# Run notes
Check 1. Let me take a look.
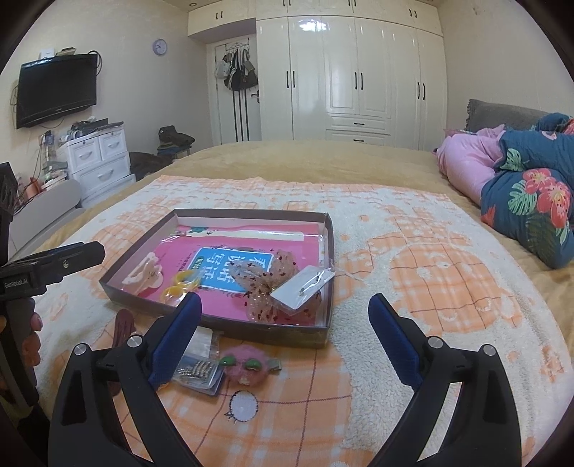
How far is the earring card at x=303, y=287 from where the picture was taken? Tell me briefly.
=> I'd say 0.224 m.
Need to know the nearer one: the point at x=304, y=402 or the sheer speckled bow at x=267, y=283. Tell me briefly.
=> The point at x=304, y=402 is closest.
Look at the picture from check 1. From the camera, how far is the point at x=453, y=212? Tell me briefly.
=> Roughly 0.445 m.
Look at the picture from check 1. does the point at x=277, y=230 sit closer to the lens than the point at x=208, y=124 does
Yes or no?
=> yes
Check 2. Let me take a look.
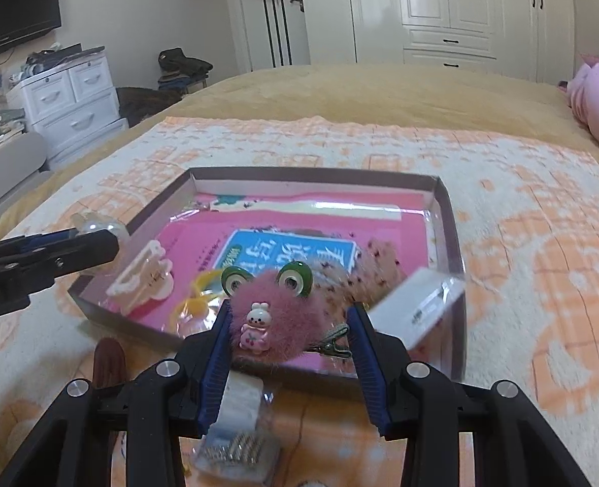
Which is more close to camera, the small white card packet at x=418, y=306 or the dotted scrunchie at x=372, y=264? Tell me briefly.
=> The small white card packet is in front.
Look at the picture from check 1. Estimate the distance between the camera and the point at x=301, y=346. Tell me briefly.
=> 0.196 m, roughly.
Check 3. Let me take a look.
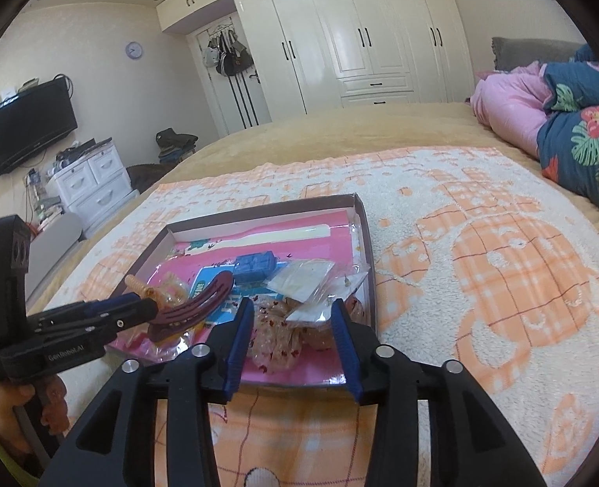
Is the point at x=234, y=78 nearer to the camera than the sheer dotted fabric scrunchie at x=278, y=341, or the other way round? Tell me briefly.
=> The sheer dotted fabric scrunchie at x=278, y=341 is closer.
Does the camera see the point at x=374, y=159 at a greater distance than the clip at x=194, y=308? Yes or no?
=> yes
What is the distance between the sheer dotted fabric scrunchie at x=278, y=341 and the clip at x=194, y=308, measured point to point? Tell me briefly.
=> Close to 0.103 m.
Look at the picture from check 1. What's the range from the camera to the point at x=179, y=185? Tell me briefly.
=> That's 0.675 m.
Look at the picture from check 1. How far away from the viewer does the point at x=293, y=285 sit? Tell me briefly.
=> That's 0.231 m.
